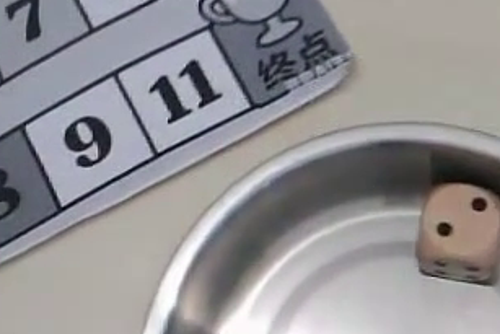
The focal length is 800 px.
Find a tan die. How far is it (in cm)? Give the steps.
Pixel: (463, 232)
Edges: (454, 279), (469, 182)
Size in the image = √((469 - 454)² + (279 - 182)²) = 98 px
True size ≈ 3.6 cm
Distance = focal length × true size / size in the image = 800 × 3.6 / 98 = 29.4 cm
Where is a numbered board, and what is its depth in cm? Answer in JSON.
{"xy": [17, 140], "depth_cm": 34.9}
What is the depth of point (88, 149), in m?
0.344
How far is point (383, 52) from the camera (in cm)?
33.9
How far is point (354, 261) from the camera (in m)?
0.315
